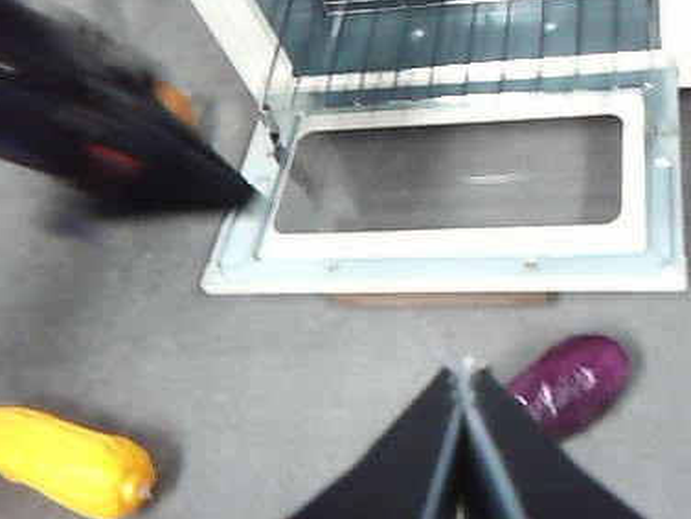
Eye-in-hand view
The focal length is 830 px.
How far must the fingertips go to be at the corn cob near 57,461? roughly 16.2 inches
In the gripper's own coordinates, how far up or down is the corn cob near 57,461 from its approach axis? down 8.5 inches
